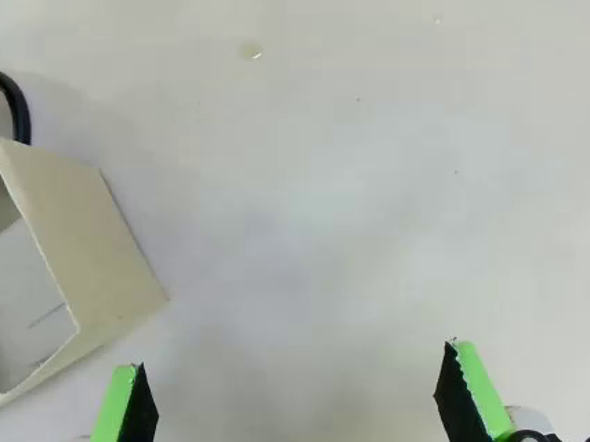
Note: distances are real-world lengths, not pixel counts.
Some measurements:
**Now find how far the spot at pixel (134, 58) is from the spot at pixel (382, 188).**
approx. 15.1 cm

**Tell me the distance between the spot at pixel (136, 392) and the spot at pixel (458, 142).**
approx. 19.0 cm

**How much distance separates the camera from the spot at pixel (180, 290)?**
approx. 24.3 cm

